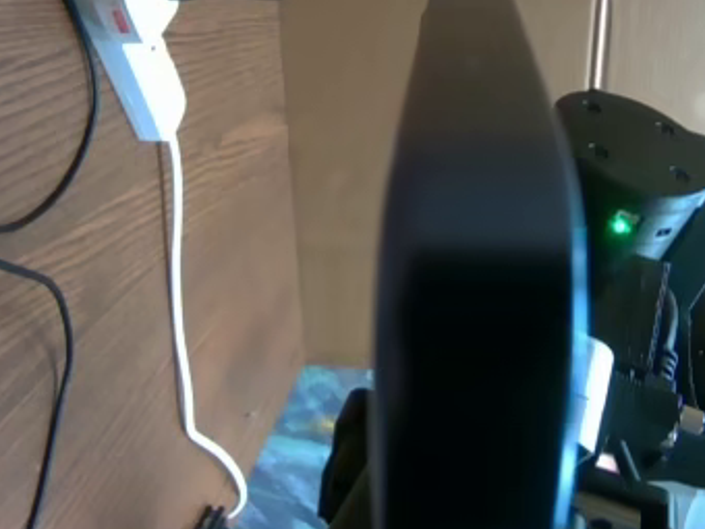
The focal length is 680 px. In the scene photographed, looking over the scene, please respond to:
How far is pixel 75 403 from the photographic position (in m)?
0.509

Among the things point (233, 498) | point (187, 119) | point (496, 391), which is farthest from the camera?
point (233, 498)

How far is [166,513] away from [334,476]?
1.692 feet

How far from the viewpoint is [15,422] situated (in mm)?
450

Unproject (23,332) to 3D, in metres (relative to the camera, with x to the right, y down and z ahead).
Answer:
(-0.207, 0.043, 0.452)

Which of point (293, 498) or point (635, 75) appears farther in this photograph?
point (293, 498)

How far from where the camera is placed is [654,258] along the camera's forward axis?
8.22 inches

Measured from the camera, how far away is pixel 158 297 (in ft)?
2.041

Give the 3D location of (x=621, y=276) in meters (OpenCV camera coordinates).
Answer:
(0.086, 0.004, 0.208)

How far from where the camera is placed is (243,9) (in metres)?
0.799

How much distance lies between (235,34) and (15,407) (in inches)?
19.10

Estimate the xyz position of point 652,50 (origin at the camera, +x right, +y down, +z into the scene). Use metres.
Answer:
(0.396, -0.282, 0.841)

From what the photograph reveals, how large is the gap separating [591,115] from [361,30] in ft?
2.447

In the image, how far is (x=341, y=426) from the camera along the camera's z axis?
8.13 inches

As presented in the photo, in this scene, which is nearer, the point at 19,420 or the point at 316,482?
the point at 19,420

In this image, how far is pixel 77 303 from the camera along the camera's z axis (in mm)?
506

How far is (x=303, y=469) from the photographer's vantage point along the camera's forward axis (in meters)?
1.226

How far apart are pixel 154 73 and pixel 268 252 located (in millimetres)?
395

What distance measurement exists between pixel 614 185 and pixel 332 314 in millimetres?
912

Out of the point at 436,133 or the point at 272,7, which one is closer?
the point at 436,133

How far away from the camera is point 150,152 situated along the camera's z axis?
0.598m

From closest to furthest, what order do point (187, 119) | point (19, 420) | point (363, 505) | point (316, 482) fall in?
1. point (363, 505)
2. point (19, 420)
3. point (187, 119)
4. point (316, 482)

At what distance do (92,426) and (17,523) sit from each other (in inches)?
3.52
